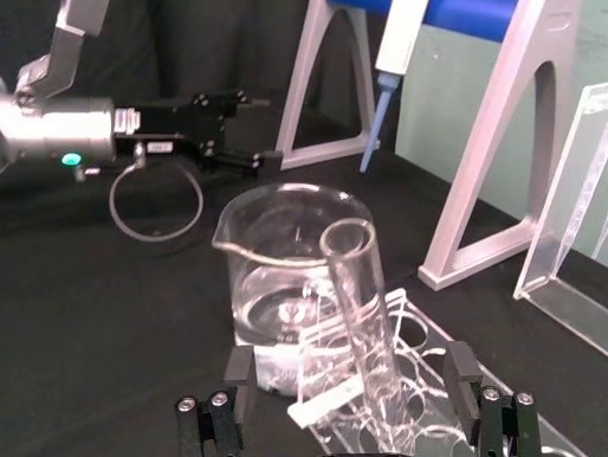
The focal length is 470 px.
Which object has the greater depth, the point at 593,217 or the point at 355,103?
the point at 355,103

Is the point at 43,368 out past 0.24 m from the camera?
yes

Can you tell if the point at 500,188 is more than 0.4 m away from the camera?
yes

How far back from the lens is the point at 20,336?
~0.360 m

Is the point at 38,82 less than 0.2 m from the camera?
no

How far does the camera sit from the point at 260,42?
~0.864 m

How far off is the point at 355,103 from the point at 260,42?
~0.245 m

